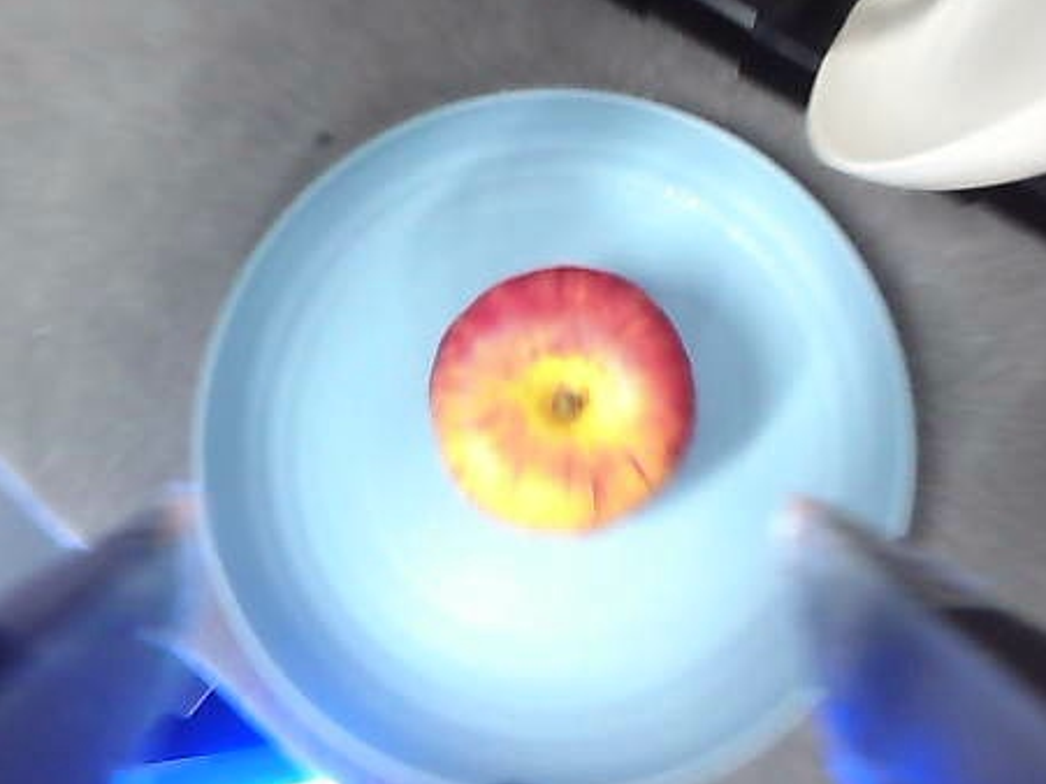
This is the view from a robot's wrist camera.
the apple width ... 64 millimetres
